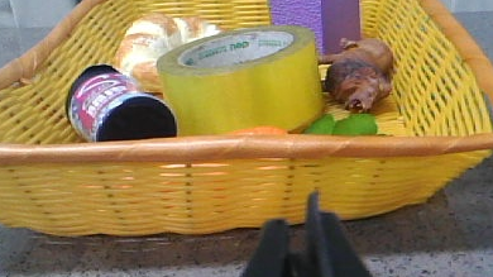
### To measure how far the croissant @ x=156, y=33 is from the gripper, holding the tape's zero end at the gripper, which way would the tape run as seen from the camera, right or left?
left

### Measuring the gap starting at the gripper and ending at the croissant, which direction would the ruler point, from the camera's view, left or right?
left

